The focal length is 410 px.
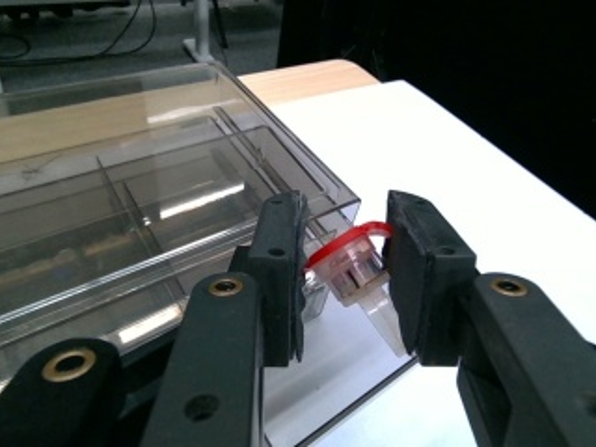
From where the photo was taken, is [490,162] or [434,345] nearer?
[434,345]

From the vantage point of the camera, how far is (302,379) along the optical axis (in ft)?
0.743

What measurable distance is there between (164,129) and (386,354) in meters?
0.191

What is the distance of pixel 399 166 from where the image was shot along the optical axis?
1.214 feet

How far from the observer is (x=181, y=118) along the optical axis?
249 mm

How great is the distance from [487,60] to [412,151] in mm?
785

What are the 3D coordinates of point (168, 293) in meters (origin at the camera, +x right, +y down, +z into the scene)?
(-0.050, 0.027, 0.158)

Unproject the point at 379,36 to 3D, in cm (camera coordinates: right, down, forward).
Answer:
(25.8, -59.6, 127.2)

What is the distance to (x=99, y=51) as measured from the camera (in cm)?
169.4

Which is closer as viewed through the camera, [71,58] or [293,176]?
[293,176]

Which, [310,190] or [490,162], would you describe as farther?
[490,162]

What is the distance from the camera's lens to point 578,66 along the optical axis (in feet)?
2.684

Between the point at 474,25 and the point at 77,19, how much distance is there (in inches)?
67.46

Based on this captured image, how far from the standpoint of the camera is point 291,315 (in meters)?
0.085

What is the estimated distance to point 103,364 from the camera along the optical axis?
0.202 feet

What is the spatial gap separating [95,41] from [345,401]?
195.8 cm

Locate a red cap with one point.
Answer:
(343, 243)

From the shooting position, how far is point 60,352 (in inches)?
2.50
